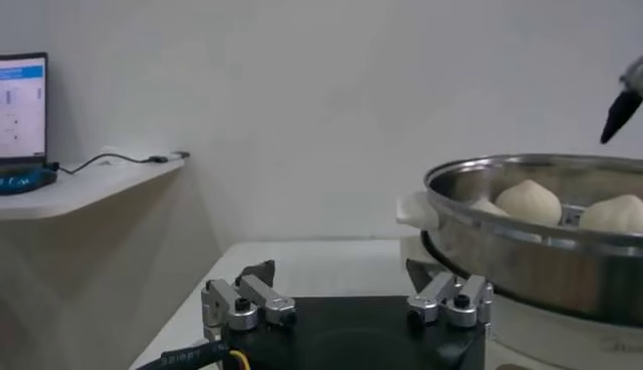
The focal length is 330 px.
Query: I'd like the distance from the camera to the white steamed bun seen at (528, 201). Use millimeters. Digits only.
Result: 410
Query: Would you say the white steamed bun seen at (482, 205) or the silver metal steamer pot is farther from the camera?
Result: white steamed bun
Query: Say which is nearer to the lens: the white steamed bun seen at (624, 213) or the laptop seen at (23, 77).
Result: white steamed bun
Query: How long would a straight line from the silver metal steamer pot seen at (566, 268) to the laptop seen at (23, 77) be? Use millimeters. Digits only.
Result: 1038
